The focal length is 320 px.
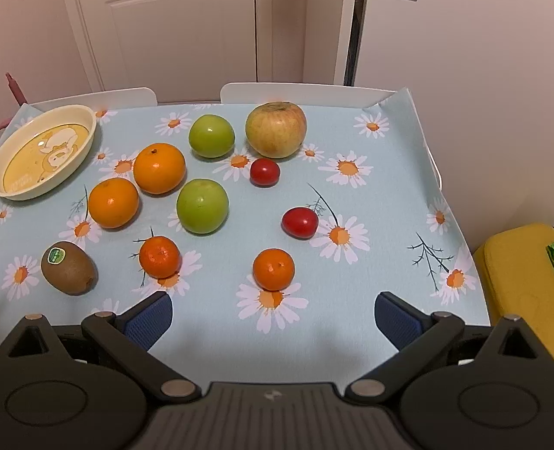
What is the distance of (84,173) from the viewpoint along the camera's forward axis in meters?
0.38

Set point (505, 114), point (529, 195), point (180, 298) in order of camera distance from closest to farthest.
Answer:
1. point (180, 298)
2. point (505, 114)
3. point (529, 195)

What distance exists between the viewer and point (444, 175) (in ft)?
2.22

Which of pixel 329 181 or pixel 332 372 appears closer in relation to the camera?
pixel 332 372

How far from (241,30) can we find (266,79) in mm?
262

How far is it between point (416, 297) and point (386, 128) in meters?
0.26

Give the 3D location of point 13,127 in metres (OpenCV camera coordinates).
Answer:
(-0.454, -0.166, 0.399)

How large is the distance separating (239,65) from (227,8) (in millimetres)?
275

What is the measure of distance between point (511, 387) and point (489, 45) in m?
0.60

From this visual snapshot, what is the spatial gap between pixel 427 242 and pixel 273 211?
17.3cm

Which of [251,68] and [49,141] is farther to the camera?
[251,68]

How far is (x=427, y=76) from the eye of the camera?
483 mm

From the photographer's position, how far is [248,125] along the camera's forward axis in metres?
0.36

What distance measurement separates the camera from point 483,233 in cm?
86.7

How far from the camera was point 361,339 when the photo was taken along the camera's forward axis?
0.866 feet

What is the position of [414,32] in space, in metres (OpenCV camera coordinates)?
(0.223, -0.309, 0.419)

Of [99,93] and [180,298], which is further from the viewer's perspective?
[99,93]

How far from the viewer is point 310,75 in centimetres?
98.6

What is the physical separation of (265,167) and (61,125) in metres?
0.38

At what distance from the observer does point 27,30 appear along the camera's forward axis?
2.483ft

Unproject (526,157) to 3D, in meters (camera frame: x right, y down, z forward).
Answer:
(0.613, -0.162, 0.605)

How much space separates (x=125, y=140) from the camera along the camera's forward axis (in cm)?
42.1

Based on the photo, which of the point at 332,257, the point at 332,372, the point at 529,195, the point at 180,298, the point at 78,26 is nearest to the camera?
the point at 332,372
